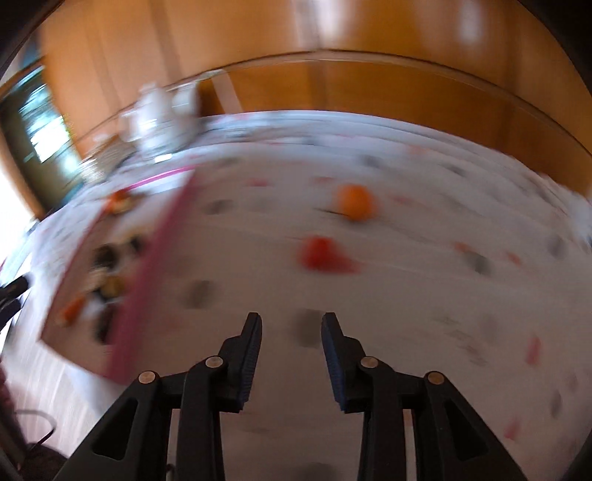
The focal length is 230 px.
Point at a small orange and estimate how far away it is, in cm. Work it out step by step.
Location: (354, 202)
Opposite edges: (336, 202), (376, 204)
Size in the image = √((376 − 336)² + (204 − 202)²) = 40 px
Physical size ≈ 3.9 cm
Distance from the camera = focal length × physical size ÷ size in the image = 230 × 3.9 ÷ 40 = 22.4 cm
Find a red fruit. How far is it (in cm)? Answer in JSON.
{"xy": [320, 252], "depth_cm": 18.2}
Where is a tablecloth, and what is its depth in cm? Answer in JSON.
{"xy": [407, 296], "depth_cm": 16.9}
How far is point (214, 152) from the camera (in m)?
0.344
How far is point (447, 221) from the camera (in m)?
0.213
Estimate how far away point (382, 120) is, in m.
0.342
